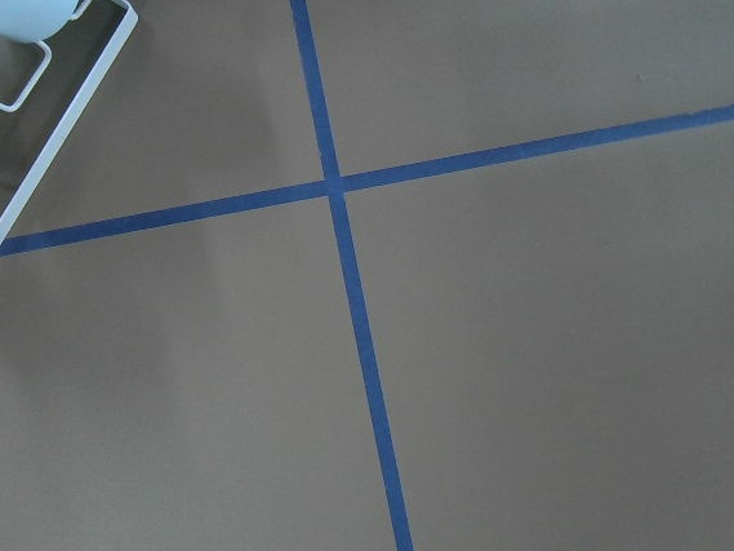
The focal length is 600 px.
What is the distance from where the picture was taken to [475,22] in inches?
15.51

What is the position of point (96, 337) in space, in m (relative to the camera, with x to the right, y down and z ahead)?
(-0.168, 0.038, 0.367)

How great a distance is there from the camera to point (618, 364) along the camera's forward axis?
1.284 ft

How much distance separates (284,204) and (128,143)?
104 mm

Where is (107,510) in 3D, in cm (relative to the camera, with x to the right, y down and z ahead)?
(-16.0, 14.5, 36.4)

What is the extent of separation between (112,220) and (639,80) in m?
0.351

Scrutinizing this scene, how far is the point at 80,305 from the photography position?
367 mm

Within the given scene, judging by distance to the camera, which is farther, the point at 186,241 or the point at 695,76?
the point at 695,76

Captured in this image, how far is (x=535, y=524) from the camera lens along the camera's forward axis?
1.258 feet

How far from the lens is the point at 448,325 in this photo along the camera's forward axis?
38.4 centimetres

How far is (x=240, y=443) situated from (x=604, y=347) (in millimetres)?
240

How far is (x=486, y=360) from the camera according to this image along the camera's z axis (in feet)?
1.264

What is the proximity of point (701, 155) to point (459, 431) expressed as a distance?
0.241 meters

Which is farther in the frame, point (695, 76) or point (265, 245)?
point (695, 76)

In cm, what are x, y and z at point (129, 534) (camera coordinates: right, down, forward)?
(-14.7, 16.0, 36.4)

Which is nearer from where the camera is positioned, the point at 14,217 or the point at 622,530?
the point at 14,217

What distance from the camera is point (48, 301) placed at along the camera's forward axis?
1.201 ft

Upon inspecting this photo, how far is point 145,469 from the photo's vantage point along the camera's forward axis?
36.7 cm

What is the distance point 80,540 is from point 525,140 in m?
0.376

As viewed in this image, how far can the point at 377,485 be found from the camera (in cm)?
37.7

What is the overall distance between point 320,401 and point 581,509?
0.594 feet
